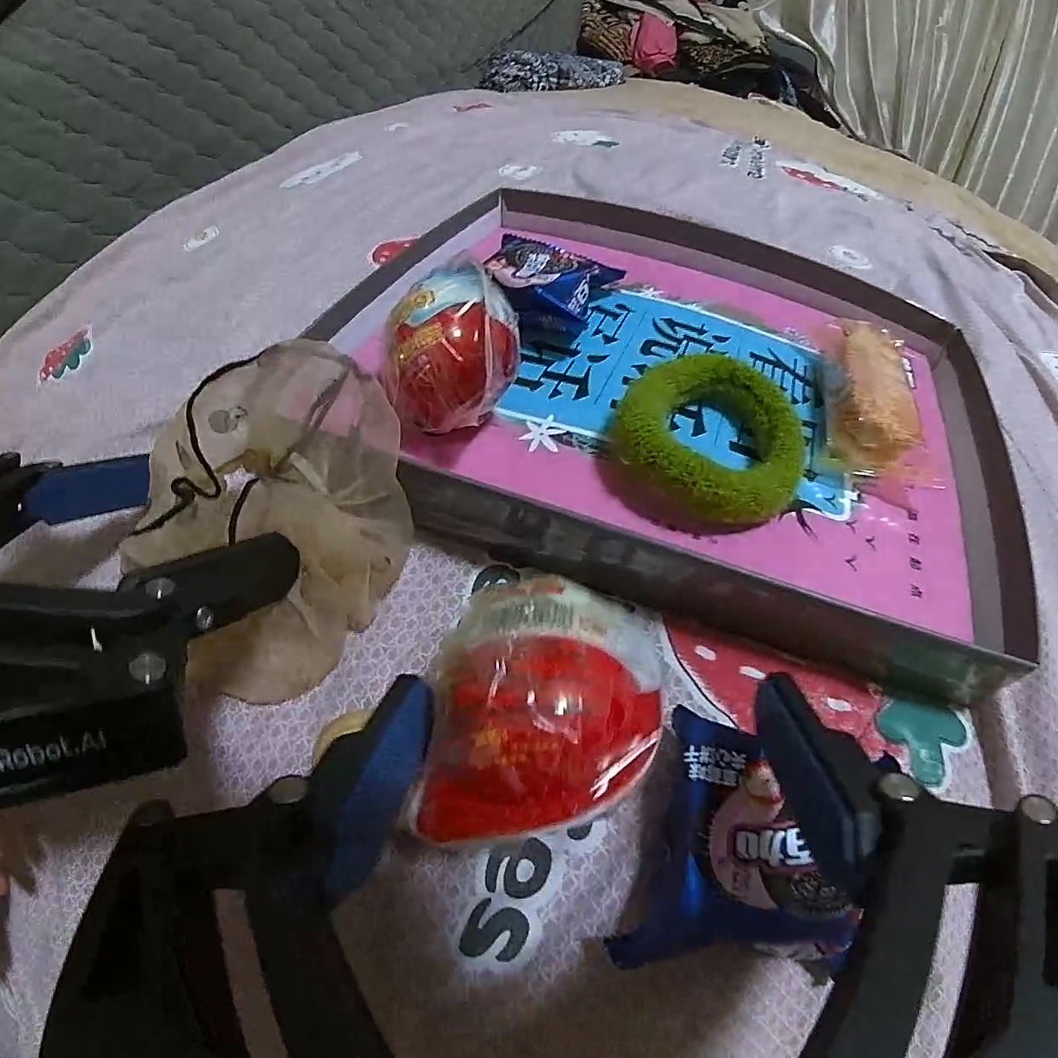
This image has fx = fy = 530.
Query: If this image were displayed mirrored, would the green scrunchie show up on the right or left half?
Result: left
Query: If the image is read out row by row starting from the top, is the green scrunchie reached before the blue snack packet at (550, 284)?
Result: no
Query: If y coordinates were measured upward from the bottom edge of the photo, which of the green scrunchie or the blue snack packet at (550, 284) would have the smaller y?
Result: the green scrunchie
Query: Would the centre of the photo get closer to the green scrunchie if the green scrunchie were nudged slightly rightward?
Result: no
